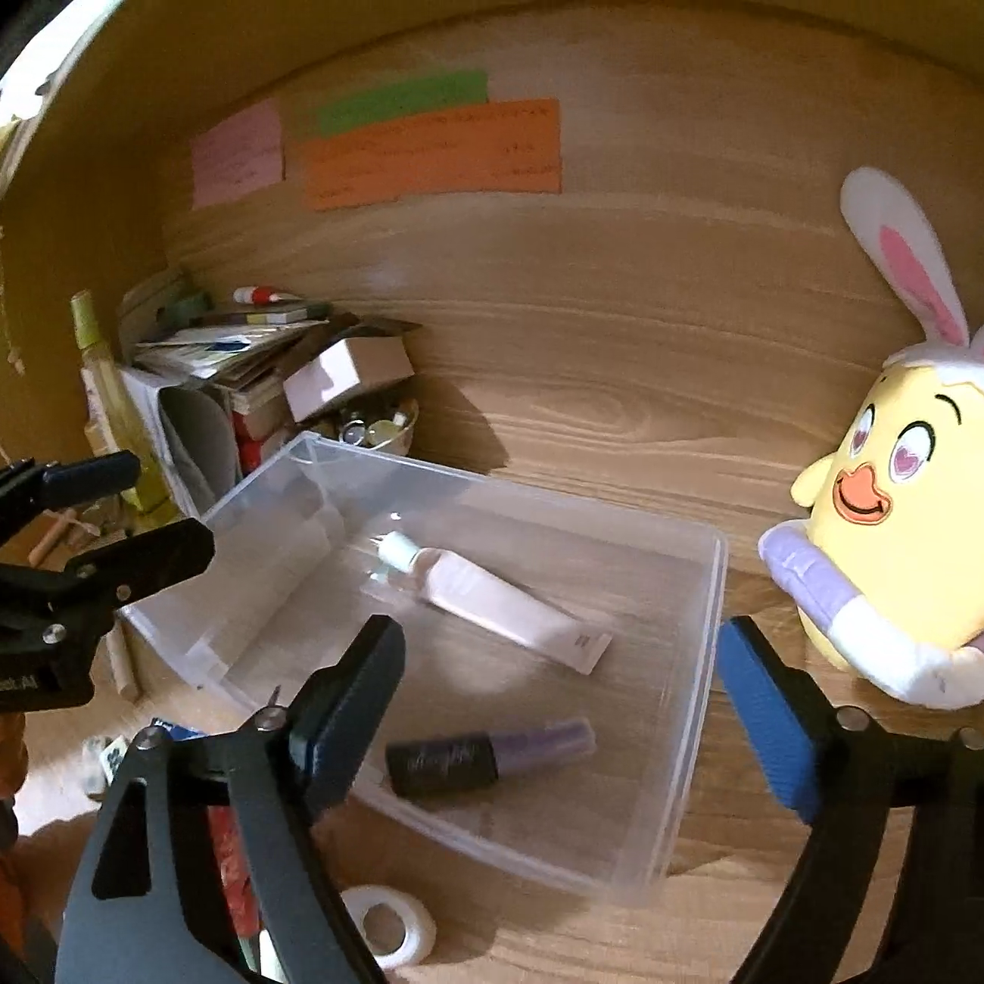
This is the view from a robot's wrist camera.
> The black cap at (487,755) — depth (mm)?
169
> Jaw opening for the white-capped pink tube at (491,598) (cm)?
3.0
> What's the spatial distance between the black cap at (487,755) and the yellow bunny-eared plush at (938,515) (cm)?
21.2
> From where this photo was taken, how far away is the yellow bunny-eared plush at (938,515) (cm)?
14.7
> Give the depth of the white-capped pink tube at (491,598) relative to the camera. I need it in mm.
254
